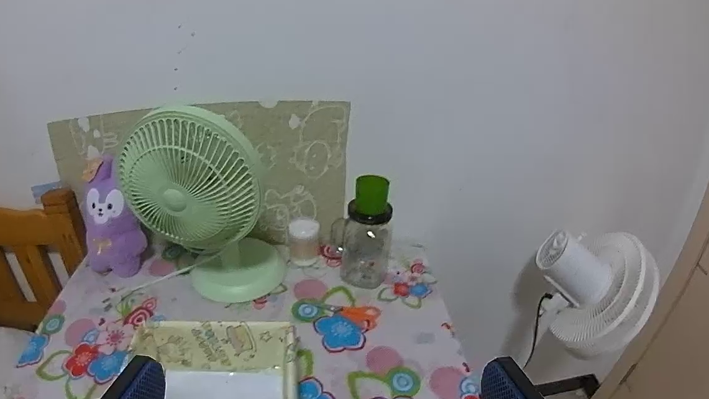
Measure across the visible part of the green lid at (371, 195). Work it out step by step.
Actual span ≈ 6.2 cm
Edges: (371, 215), (373, 175)
Span in pixels = √((373 − 371)² + (215 − 175)²) = 40 px
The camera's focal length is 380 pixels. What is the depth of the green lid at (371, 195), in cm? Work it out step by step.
Depth = focal length × actual span ÷ span in pixels = 380 × 6.2 ÷ 40 = 58.9 cm
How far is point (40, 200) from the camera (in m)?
0.677
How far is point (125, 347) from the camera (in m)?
0.520
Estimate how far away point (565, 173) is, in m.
0.697
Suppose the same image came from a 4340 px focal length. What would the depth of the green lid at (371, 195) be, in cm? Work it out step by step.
Depth = focal length × actual span ÷ span in pixels = 4340 × 6.2 ÷ 40 = 672.7 cm
